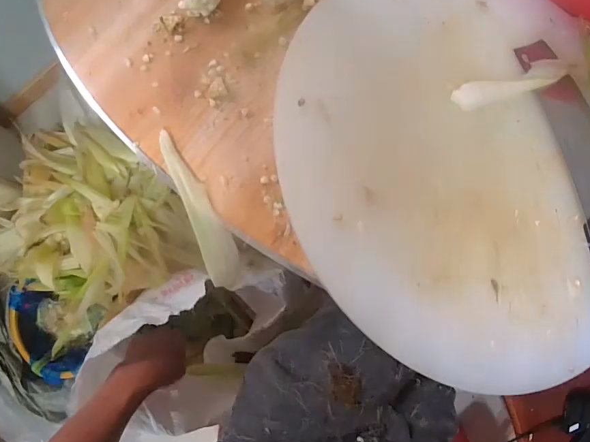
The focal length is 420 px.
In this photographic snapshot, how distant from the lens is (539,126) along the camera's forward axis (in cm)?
33.7

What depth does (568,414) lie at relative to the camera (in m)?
0.62

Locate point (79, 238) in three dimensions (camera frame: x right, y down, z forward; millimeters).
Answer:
(-422, 26, 752)

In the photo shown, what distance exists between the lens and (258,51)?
1.221 feet

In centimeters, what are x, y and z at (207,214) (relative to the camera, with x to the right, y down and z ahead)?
(-7.3, -0.6, 34.7)

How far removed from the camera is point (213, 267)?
1.130 ft

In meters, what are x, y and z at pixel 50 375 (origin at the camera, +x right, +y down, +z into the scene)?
(-0.525, 0.328, 0.752)

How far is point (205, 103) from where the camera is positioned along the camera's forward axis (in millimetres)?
363

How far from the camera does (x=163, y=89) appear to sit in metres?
0.36

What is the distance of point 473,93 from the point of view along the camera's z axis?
340 millimetres

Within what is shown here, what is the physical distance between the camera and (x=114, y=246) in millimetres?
712

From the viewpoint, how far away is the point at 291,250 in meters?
0.35
